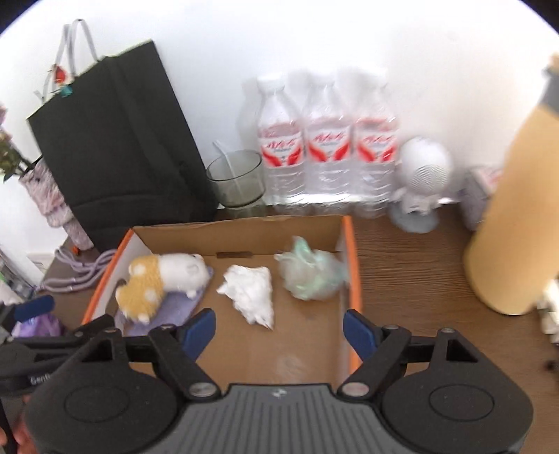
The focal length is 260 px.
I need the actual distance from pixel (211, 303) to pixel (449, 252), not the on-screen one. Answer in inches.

about 13.7 inches

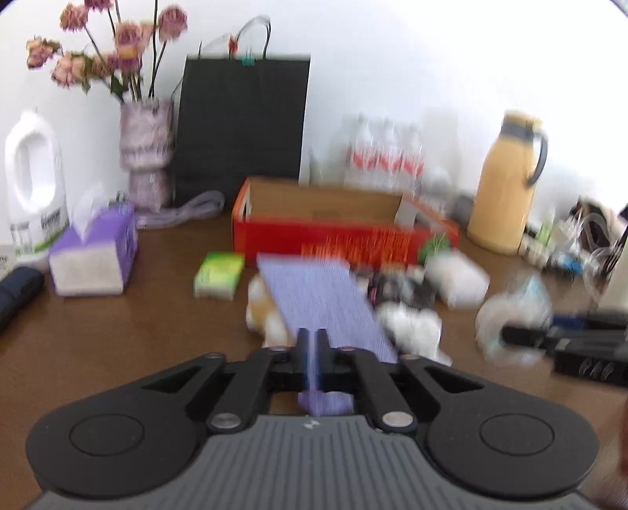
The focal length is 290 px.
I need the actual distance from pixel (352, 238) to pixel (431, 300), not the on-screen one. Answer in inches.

about 5.0 inches

